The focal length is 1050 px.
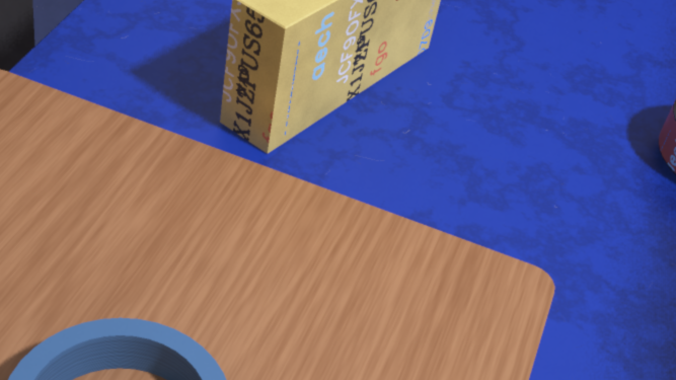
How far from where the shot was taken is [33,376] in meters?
0.448

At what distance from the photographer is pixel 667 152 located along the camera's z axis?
657 millimetres

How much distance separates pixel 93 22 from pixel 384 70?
19.1 cm

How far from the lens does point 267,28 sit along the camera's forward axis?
56.3cm

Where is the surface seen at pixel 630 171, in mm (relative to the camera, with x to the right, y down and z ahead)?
(181, -11, 654)

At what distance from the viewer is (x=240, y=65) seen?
0.591 metres

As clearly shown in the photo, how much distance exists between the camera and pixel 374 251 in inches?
22.36

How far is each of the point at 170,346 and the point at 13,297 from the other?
3.60 inches

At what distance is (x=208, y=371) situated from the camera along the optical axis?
464 mm

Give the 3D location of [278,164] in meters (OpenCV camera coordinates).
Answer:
(-0.035, -0.015, 0.608)

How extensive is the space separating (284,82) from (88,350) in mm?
191

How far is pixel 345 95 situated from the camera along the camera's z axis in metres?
0.654

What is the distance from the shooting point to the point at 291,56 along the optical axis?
0.575m

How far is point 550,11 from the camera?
0.780 m

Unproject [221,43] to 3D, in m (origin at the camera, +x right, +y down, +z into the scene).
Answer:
(-0.076, -0.096, 0.687)
